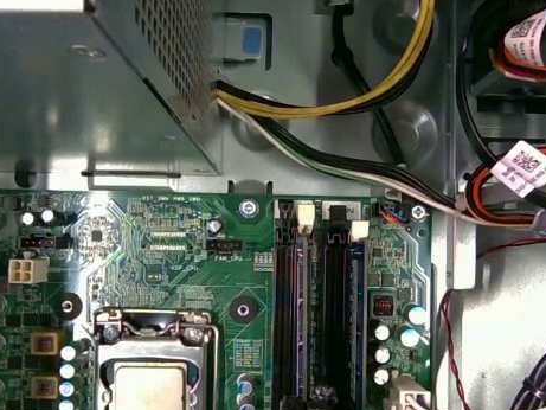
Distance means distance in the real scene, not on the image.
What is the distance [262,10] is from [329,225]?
0.348ft

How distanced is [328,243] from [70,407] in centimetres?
12.6

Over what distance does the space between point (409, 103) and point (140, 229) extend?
13.3 centimetres

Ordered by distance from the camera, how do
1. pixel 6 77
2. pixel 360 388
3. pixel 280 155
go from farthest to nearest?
1. pixel 280 155
2. pixel 360 388
3. pixel 6 77

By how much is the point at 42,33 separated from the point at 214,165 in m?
0.125

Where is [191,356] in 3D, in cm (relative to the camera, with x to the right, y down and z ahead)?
(-3.4, 6.3, 19.2)

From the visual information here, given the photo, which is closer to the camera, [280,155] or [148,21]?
[148,21]

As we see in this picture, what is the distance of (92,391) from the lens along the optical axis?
19.3cm

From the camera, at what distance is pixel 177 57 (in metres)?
0.117

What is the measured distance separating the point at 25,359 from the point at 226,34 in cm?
16.8

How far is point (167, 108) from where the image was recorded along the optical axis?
0.109 m

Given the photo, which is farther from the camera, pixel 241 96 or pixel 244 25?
pixel 244 25

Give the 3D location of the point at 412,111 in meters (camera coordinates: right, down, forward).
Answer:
(0.064, -0.042, 0.216)

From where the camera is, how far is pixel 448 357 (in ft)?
0.675

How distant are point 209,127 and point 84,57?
0.095m

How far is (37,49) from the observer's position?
0.075 m

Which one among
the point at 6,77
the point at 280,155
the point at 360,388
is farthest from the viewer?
the point at 280,155

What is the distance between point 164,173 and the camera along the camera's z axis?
20.7 cm

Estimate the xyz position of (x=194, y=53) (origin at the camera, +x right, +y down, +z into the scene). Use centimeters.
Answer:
(-2.3, -4.5, 14.3)

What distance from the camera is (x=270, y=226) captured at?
0.201 m

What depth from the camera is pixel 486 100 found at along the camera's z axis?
0.692 feet

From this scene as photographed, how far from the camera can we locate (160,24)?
0.099m
